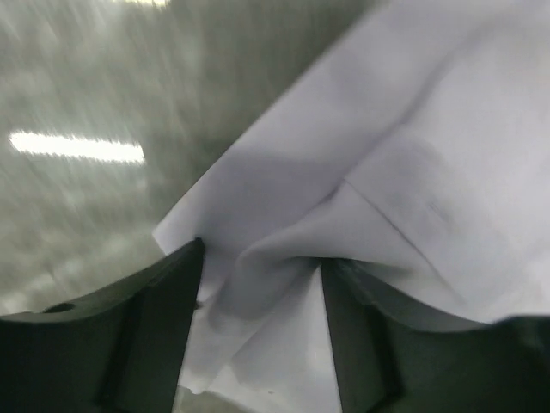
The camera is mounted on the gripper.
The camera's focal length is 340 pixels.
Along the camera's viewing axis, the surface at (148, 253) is 153 mm out.
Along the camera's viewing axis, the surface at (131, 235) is 147 mm out.
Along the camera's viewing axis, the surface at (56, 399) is 57 mm out.
